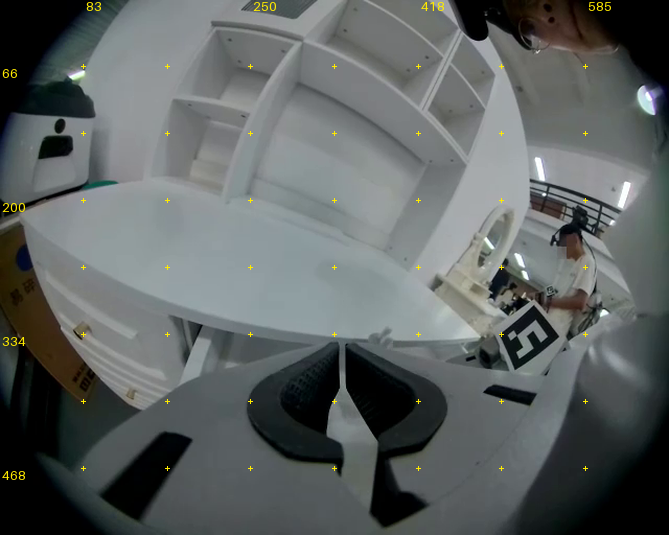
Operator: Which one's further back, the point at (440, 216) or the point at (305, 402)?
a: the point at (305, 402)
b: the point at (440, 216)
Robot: b
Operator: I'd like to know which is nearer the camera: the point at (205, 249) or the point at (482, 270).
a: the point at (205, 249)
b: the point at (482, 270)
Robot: a
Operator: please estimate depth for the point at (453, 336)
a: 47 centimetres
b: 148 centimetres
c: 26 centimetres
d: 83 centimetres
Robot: c
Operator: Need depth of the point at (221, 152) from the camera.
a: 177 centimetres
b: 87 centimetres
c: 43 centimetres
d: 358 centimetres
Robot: c
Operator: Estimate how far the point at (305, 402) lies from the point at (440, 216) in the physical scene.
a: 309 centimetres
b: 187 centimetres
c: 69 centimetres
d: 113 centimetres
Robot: c
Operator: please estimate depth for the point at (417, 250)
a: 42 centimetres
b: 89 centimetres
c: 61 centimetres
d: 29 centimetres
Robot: c
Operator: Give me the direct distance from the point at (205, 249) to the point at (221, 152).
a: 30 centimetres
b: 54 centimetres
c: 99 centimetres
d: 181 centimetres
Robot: b
